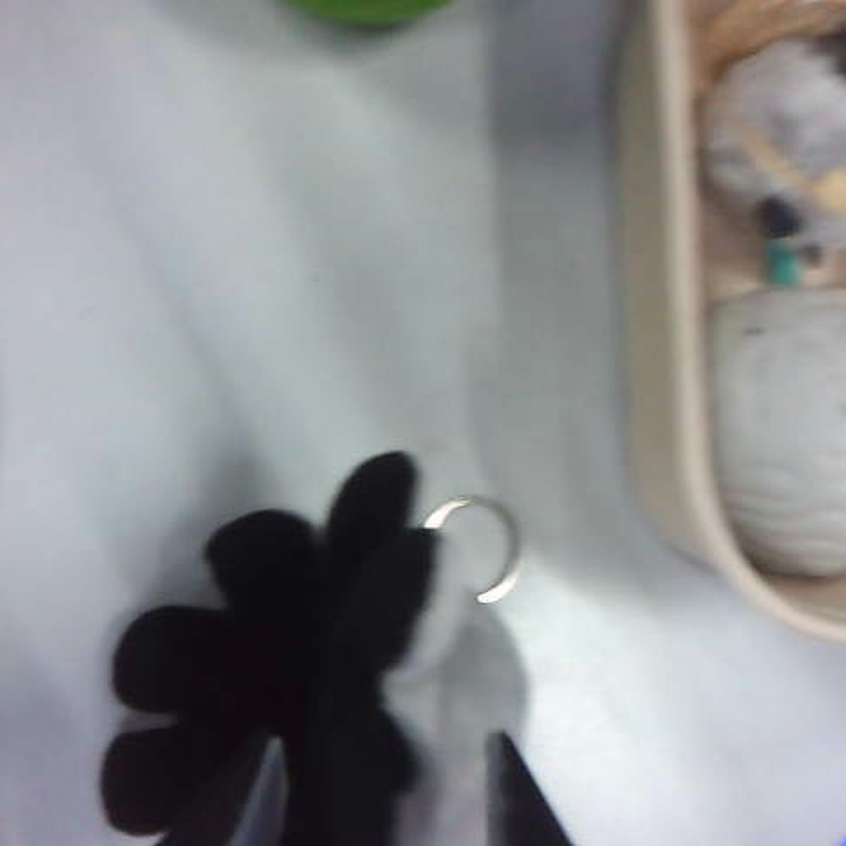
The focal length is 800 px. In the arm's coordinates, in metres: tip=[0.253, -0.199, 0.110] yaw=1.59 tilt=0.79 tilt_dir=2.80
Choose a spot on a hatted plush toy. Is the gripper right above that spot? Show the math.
Hatted plush toy: at (836, 97)
Where the gripper would land: (342, 718)
Error right in the picture ~ 0.107 m
Error up in the picture ~ 0.131 m
Picture right, in the arm's axes = (cos(yaw), sin(yaw)) = (cos(1.59), sin(1.59)) = (-0.019, 1.000)
Picture up, in the arm's axes = (-sin(yaw), cos(yaw)) = (-1.000, -0.019)
Move = error right * picture right + error up * picture up = 0.107 * (-0.019, 1.000) + 0.131 * (-1.000, -0.019) = (-0.133, 0.105) m
New position = tip + move = (0.253, -0.199) + (-0.133, 0.105) = (0.120, -0.094) m
Distance to move = sqrt((-0.133)**2 + 0.105**2) = 0.169 m
Lined up (within 0.02 m)? 0.169 >= 0.02, so no
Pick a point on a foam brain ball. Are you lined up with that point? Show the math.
Foam brain ball: at (811, 404)
Where the gripper would land: (342, 718)
Error right in the picture ~ 0.102 m
Error up in the picture ~ 0.061 m
Picture right, in the arm's axes = (cos(yaw), sin(yaw)) = (cos(1.59), sin(1.59)) = (-0.019, 1.000)
Picture up, in the arm's axes = (-sin(yaw), cos(yaw)) = (-1.000, -0.019)
Move = error right * picture right + error up * picture up = 0.102 * (-0.019, 1.000) + 0.061 * (-1.000, -0.019) = (-0.063, 0.101) m
New position = tip + move = (0.253, -0.199) + (-0.063, 0.101) = (0.190, -0.098) m
Distance to move = sqrt((-0.063)**2 + 0.101**2) = 0.119 m
Lined up (within 0.02 m)? 0.119 >= 0.02, so no
